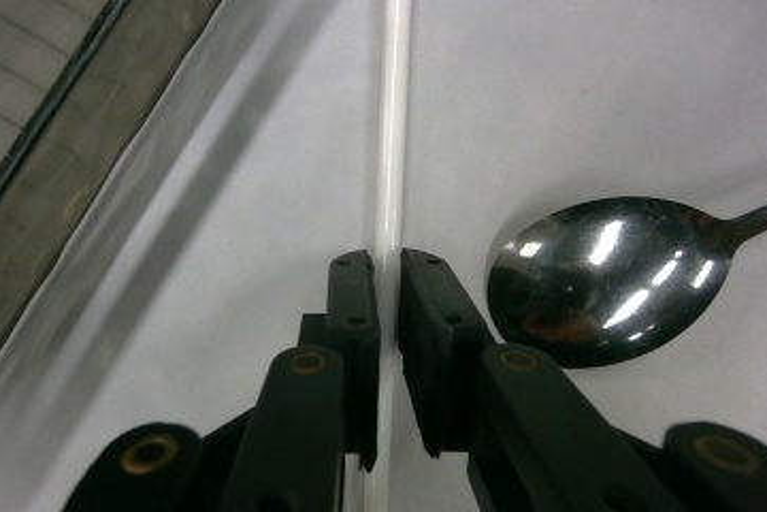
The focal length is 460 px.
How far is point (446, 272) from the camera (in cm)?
8.8
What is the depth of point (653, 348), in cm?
10.4
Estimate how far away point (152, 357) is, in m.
0.109
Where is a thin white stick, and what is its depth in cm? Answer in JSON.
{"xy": [395, 50], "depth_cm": 11.6}
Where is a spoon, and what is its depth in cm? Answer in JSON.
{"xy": [606, 278], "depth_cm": 10.5}
